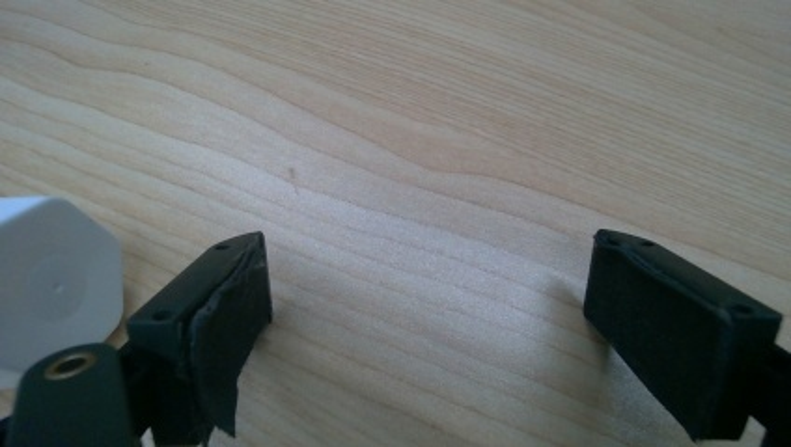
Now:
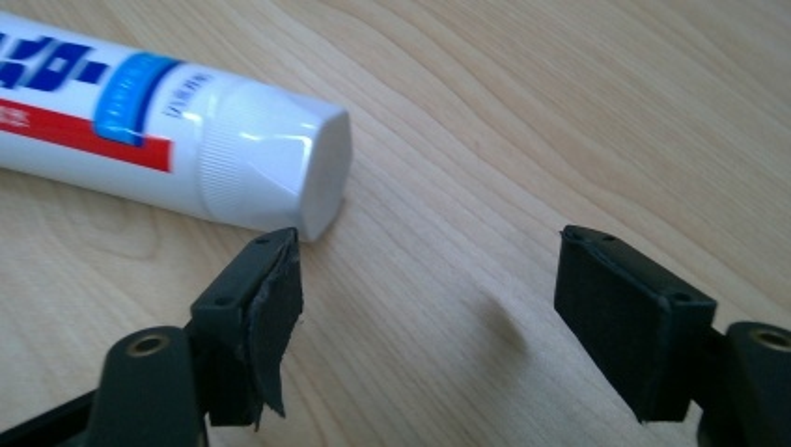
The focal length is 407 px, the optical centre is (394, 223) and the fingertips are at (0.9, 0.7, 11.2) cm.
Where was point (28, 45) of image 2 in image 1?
out of view
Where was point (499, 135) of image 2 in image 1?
[316, 152]
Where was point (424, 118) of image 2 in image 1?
[225, 161]
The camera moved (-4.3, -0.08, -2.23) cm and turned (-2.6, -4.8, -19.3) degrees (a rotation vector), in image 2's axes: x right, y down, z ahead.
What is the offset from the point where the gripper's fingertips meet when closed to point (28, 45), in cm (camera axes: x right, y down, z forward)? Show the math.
In image 1: out of view, so can't triangulate
Depth by eye ≈ 10.5 cm
Right of the camera = (x − centre x) × depth ÷ focal length = (28 − 394) × 10.5 ÷ 407 = -9.4 cm
Down from the camera = (y − centre y) × depth ÷ focal length = (45 − 223) × 10.5 ÷ 407 = -4.6 cm
From the fingertips = (right, down, depth) − fingertips = (-9.4, -4.6, 10.5) − (0.9, 0.7, 11.2) = (-10.3, -5.3, -0.7) cm
Between the fingers? no
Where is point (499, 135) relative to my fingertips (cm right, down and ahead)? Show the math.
In image 1: (316, 152)
Lens distortion: small
Without the rotation = (316, 152) rotated by (2.6, 4.8, 19.3) degrees = (380, 118)
Shift in x = 380 − 499 = -119 px
Pixels from centre = 380 − 394 = -14 px
Depth = (focal length × move right − pixels from centre × move ahead) ÷ shift = (407 × (-4.3) − (-14) × (-2.23)) ÷ (-119) = (-1750.1 − 31.22) ÷ (-119) = -1781.32 ÷ (-119) = 15.0 cm
Right of the camera = (x − centre x) × depth ÷ focal length = (499 − 394) × 15.0 ÷ 407 = 3.9 cm
Down from the camera = (y − centre y) × depth ÷ focal length = (135 − 223) × 15.0 ÷ 407 = -3.2 cm
From the fingertips = (right, down, depth) − fingertips = (3.9, -3.2, 15.0) − (0.9, 0.7, 11.2) = (3.0, -3.9, 3.8) cm
Between the fingers? no
